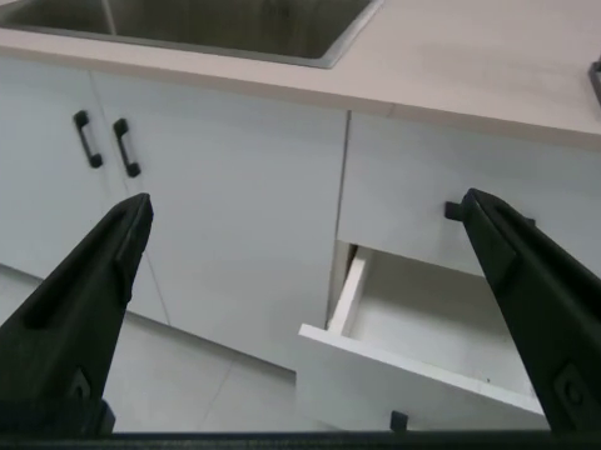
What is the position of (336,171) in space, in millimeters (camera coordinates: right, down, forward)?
(44, -68, 528)

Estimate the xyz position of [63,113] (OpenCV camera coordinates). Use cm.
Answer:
(-37.0, -17.4, 61.8)

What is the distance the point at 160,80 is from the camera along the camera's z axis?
1.668 feet

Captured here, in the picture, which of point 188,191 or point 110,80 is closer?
point 110,80

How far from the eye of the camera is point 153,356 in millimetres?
963

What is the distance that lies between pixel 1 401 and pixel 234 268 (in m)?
0.661

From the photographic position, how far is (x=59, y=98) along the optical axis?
602 millimetres

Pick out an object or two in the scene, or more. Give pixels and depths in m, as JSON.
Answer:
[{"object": "drawer", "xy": [420, 338], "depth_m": 0.677}]

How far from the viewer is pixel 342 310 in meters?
0.558

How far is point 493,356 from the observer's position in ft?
2.162

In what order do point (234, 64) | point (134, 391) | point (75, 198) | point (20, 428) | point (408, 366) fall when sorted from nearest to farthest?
point (20, 428) < point (408, 366) < point (234, 64) < point (75, 198) < point (134, 391)

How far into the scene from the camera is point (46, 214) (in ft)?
2.662

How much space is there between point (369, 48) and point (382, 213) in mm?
230

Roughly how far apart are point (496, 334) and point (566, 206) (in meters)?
0.305

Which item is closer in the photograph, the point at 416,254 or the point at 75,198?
the point at 416,254

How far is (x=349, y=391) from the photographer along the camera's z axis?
51.4 centimetres

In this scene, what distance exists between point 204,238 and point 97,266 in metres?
0.609

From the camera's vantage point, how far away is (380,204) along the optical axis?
21.19 inches
